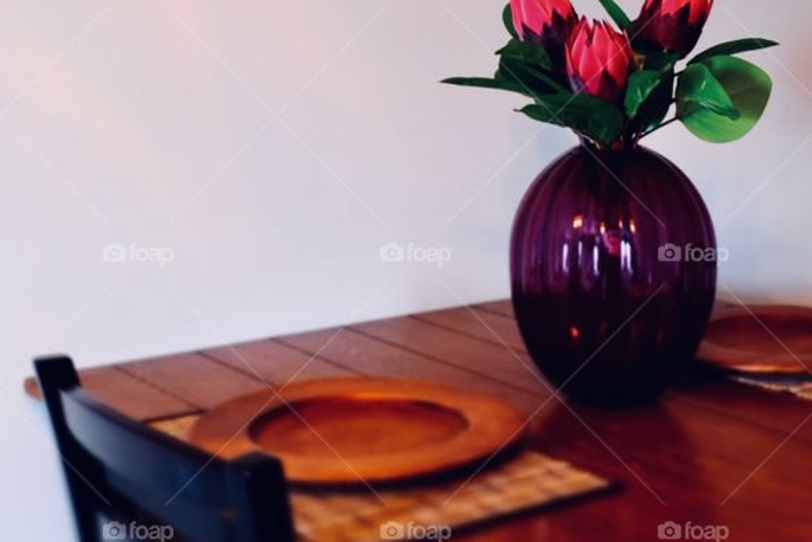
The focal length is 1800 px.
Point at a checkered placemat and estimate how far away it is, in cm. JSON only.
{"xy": [425, 502], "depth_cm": 158.6}
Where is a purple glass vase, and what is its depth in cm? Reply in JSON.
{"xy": [612, 273], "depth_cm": 185.3}
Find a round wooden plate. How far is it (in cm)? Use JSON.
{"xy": [361, 427], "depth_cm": 179.0}
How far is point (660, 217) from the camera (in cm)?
186.4
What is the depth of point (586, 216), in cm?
185.9
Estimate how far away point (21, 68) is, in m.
2.00
